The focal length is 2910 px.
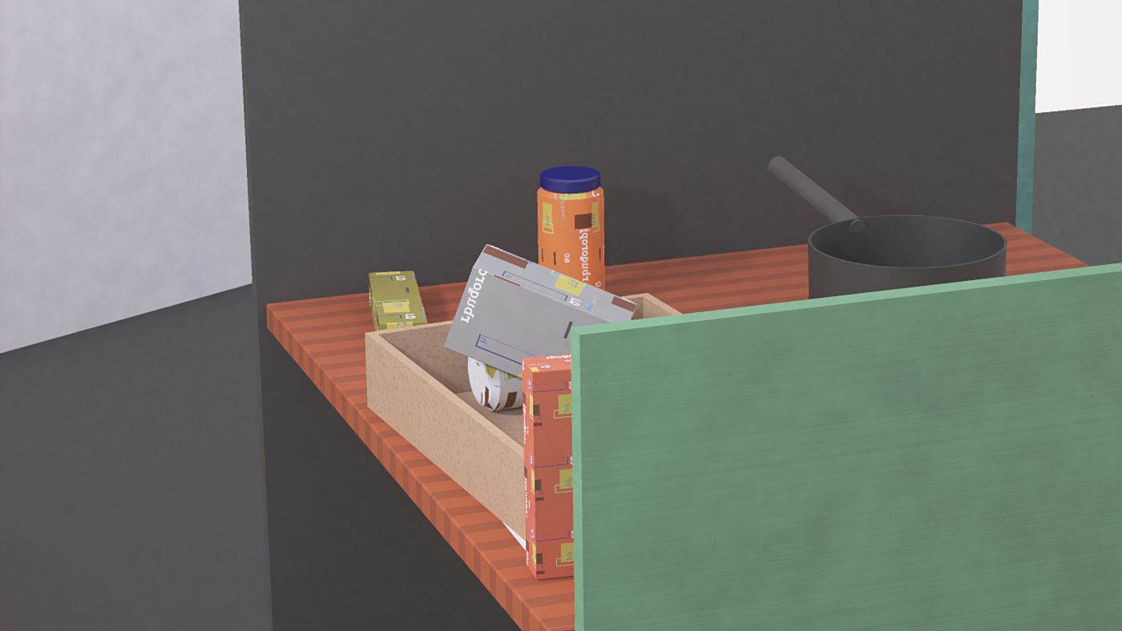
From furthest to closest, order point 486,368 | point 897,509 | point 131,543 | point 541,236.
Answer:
point 131,543 > point 541,236 > point 486,368 > point 897,509

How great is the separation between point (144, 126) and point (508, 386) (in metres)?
3.552

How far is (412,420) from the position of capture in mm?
2704

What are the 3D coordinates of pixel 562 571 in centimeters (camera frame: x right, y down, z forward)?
(0.1, 21.0, 239.5)

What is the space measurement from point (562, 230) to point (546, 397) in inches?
29.14

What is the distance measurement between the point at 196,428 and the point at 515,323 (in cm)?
292.9

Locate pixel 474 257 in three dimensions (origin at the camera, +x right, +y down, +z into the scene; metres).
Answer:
(-0.096, -0.064, 3.223)

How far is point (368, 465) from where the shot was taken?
10.665 feet

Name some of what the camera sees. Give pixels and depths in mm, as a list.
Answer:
- box (525, 311): 2695 mm

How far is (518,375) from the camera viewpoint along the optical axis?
271.9 centimetres

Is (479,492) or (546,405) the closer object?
(546,405)

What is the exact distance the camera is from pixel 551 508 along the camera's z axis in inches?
93.55

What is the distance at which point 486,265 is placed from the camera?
2700 mm

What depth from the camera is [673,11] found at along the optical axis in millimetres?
3220

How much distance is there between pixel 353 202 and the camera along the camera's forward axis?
316.0 cm

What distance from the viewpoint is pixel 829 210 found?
10.006 ft

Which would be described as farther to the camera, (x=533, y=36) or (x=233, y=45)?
(x=233, y=45)

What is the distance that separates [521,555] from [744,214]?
3.140ft
